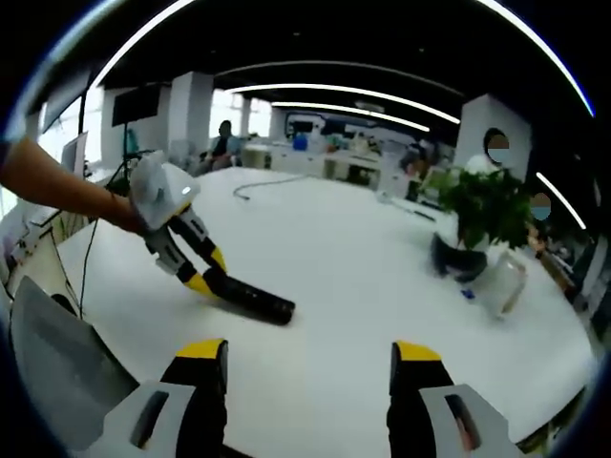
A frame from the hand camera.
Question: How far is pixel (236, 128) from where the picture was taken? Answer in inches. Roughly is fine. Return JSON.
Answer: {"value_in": 166}

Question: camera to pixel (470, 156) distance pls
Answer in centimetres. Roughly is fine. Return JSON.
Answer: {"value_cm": 204}

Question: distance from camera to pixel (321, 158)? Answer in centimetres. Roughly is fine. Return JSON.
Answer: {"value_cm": 253}

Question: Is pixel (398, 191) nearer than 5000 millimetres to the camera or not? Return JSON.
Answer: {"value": true}

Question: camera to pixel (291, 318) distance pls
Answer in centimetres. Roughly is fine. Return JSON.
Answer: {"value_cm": 28}

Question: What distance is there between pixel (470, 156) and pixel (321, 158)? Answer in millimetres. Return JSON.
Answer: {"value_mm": 2277}

